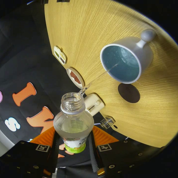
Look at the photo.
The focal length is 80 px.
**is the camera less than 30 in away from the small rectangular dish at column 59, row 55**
yep

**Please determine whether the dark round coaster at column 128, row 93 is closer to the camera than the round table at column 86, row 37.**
nope

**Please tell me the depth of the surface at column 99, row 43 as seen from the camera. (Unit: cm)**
Somewhere near 25.5 cm.

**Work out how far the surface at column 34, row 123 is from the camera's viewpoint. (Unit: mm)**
617 mm, roughly.

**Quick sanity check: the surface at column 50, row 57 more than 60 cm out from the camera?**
yep

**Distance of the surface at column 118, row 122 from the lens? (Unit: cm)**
Looks like 60.1 cm.

